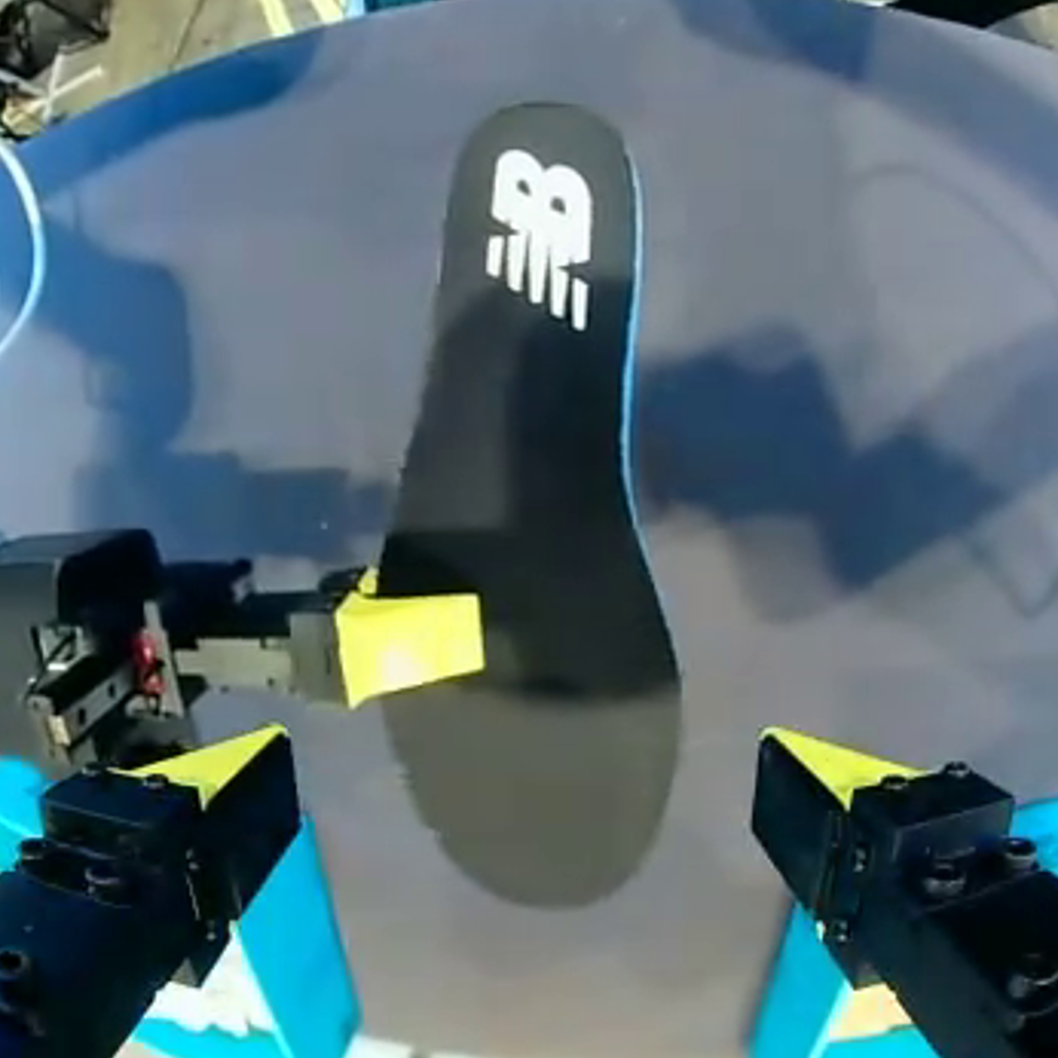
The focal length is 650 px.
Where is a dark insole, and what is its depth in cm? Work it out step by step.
Pixel: (539, 762)
Endpoints: (395, 512), (630, 502)
Size in the image = √((630 − 395)² + (512 − 502)²) = 235 px
Real size ≈ 6.5 cm
Depth = focal length × real size ÷ size in the image = 650 × 6.5 ÷ 235 = 18.0 cm
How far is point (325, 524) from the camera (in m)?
0.440
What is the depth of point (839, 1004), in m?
0.283
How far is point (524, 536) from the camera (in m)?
0.175
